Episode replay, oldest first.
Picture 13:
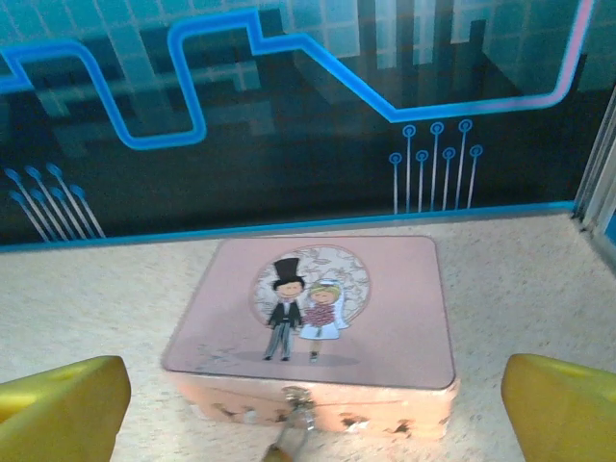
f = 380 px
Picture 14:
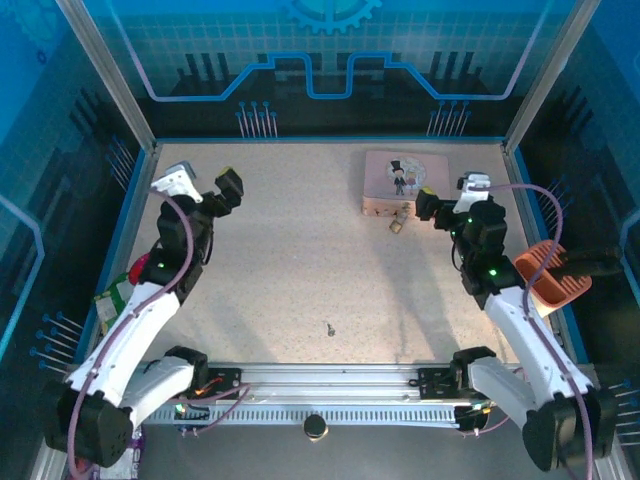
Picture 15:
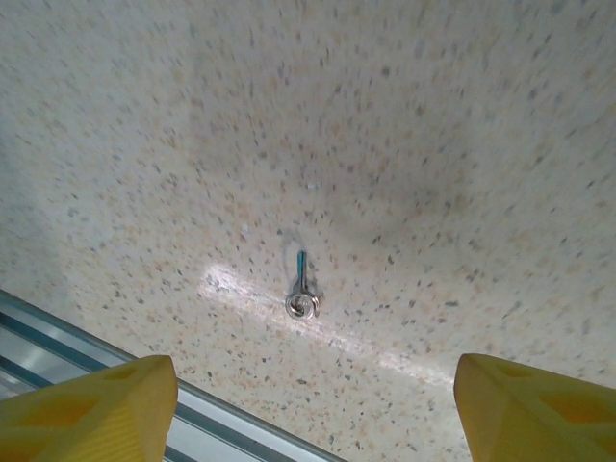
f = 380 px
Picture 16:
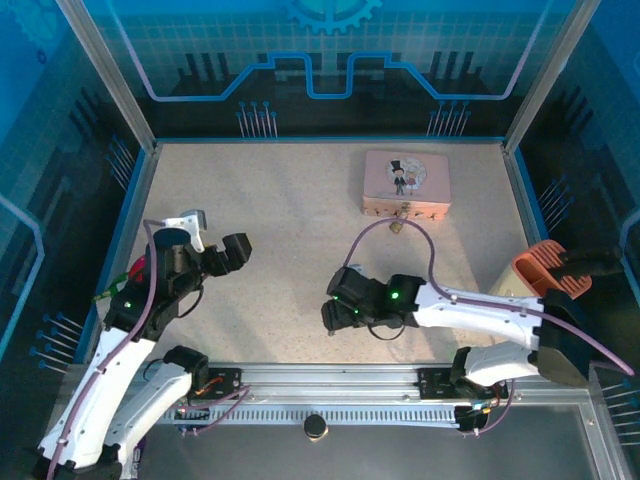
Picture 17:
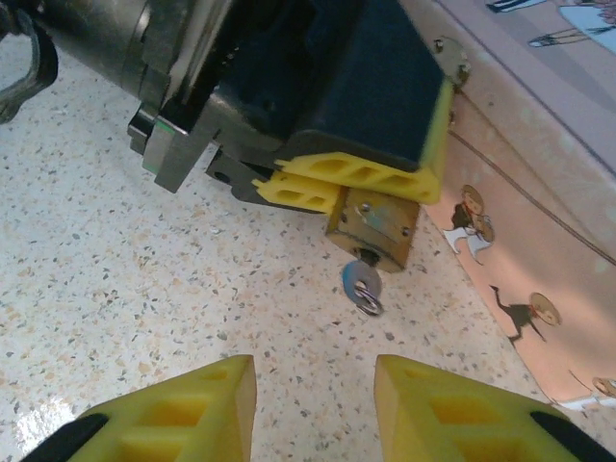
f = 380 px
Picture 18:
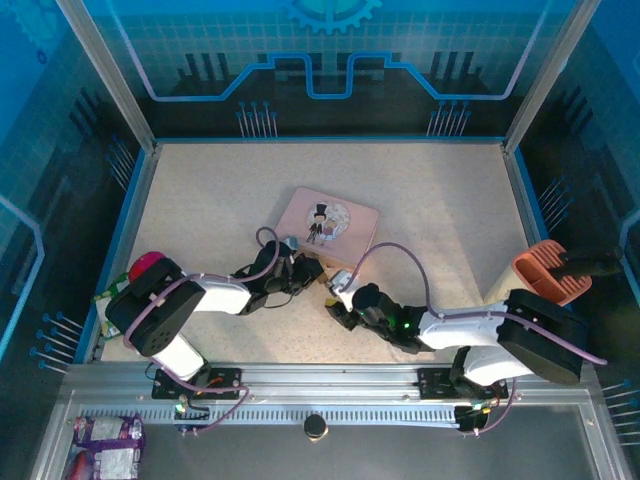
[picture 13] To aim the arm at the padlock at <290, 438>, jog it 2.0 cm to the left and 24.4 cm down.
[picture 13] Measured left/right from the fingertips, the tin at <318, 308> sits 0.6 cm to the right.
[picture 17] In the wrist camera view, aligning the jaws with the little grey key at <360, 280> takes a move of 1.5 cm to the right and 0.5 cm up.
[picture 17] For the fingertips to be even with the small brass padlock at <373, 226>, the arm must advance 4.0 cm.
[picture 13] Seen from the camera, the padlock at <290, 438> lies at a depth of 34.0 cm.
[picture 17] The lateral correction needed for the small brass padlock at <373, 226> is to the right.
